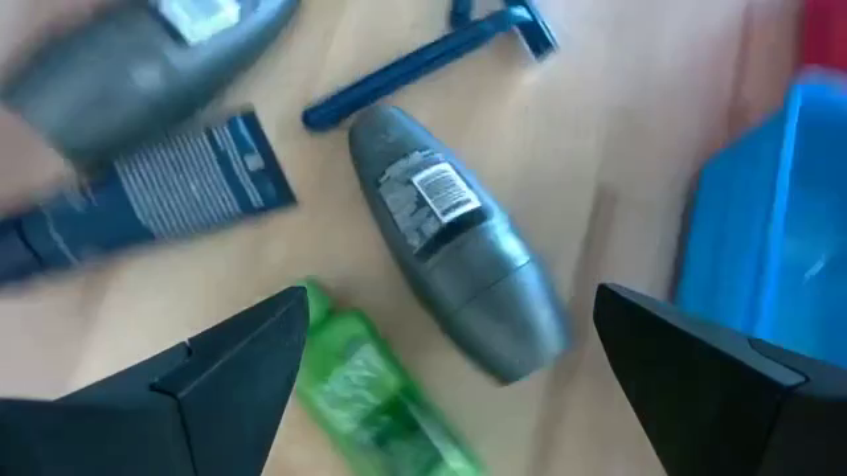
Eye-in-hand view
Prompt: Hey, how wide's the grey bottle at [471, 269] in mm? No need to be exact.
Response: The grey bottle at [471, 269] is approximately 41 millimeters in width.

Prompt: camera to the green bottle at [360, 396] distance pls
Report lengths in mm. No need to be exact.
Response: Along the camera's viewing axis, the green bottle at [360, 396] is 147 millimeters out.

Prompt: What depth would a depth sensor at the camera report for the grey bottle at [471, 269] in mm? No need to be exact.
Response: The grey bottle at [471, 269] appears at a camera distance of 143 millimeters.

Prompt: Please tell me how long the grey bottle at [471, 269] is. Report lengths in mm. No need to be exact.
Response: Taking its longest dimension, the grey bottle at [471, 269] measures about 114 millimeters.

